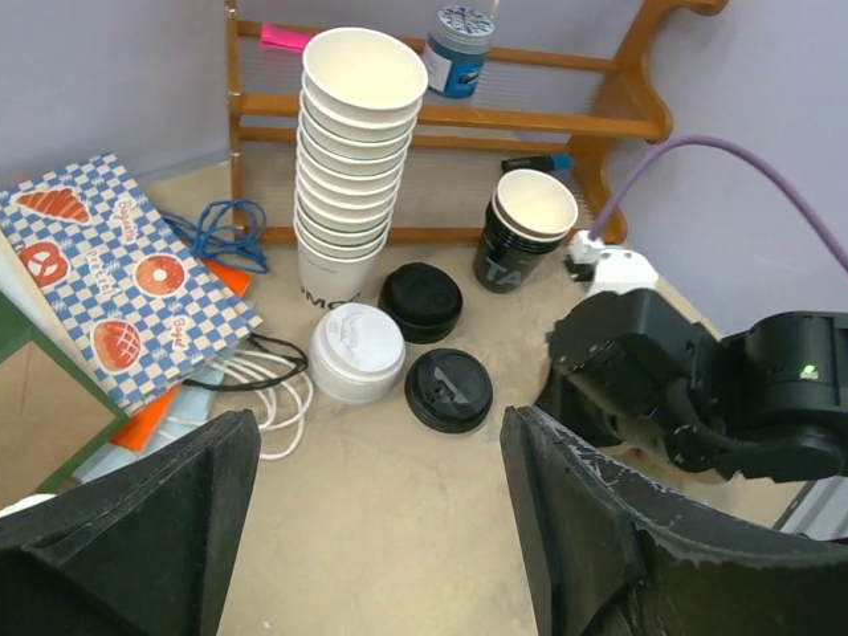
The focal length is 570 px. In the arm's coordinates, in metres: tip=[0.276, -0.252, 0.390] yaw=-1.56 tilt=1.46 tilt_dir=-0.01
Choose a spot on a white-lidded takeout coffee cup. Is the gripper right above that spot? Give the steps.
White-lidded takeout coffee cup: pixel (357, 351)
Going straight down, the gripper lands at: (298, 629)
Gap right in the image ≈ 0.026 m
Gap up in the image ≈ 0.227 m
Image right, in the arm's axes = (cos(yaw), sin(yaw)) = (cos(-1.56), sin(-1.56)) = (0.011, -1.000)
Image up, in the arm's axes = (-sin(yaw), cos(yaw)) = (1.000, 0.011)
Move = gap right × image right + gap up × image up = 0.026 × (0.011, -1.000) + 0.227 × (1.000, 0.011) = (0.227, -0.024) m
Target = tip + move = (0.276, -0.252) + (0.227, -0.024) = (0.503, -0.276) m
Length of the move = √(0.227² + (-0.024)²) = 0.228 m
Lined up (within 0.02 m)? 0.228 ≥ 0.02, so no
